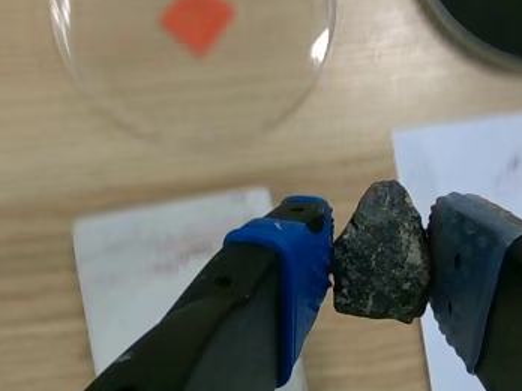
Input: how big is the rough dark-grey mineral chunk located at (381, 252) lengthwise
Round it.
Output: ~3 cm
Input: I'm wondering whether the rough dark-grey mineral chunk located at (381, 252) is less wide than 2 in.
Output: yes
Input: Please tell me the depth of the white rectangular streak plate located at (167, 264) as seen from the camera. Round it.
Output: ~18 cm
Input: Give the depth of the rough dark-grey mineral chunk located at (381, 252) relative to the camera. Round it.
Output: ~13 cm
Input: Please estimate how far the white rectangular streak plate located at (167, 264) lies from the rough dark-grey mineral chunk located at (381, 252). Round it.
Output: ~8 cm
